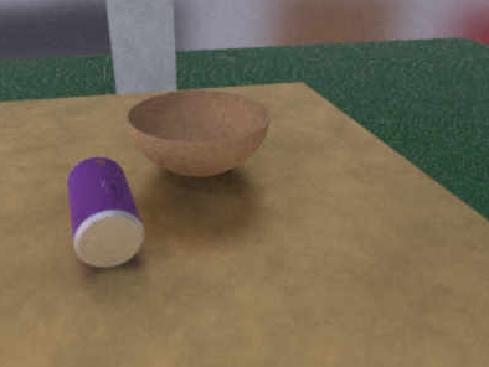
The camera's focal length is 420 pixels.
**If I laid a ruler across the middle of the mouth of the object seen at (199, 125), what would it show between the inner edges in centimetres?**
18.4 cm

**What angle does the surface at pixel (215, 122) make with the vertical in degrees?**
38 degrees

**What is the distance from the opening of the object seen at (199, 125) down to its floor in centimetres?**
7.3 cm

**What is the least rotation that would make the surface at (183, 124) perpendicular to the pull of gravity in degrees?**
49 degrees

